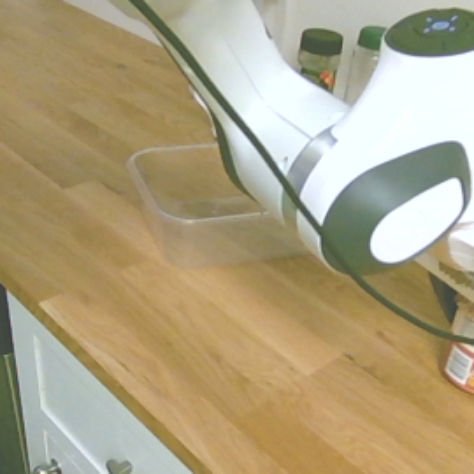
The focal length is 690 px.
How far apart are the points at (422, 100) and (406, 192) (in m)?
0.054
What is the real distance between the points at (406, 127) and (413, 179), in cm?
3.2
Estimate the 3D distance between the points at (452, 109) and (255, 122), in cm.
13.5
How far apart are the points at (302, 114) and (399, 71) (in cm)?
7.4
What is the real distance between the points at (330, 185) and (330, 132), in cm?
4.0
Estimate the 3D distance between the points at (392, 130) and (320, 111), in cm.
6.5
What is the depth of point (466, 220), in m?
0.478
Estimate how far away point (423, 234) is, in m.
0.433
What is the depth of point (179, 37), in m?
0.411
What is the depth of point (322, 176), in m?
0.419
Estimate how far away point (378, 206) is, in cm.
40.5
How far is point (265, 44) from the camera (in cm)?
45.2
